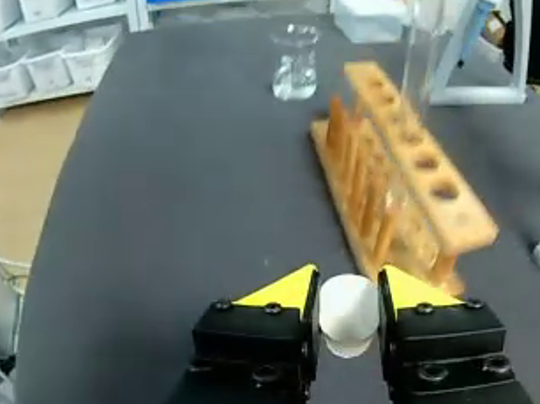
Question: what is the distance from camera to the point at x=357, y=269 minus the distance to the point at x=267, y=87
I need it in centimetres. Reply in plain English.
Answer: Approximately -21.4 centimetres.

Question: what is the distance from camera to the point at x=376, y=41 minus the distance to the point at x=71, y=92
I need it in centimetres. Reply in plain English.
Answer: Approximately -132.0 centimetres.

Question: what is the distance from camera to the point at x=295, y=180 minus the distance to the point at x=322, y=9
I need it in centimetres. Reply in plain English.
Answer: Approximately -178.2 centimetres.

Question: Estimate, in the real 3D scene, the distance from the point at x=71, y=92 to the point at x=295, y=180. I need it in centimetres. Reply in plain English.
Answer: Approximately 207.0 centimetres.

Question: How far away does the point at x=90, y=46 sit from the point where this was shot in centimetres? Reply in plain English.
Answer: It's roughly 187.5 centimetres from the lens.

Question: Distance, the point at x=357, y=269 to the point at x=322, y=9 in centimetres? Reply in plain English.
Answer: About 227.2 centimetres.

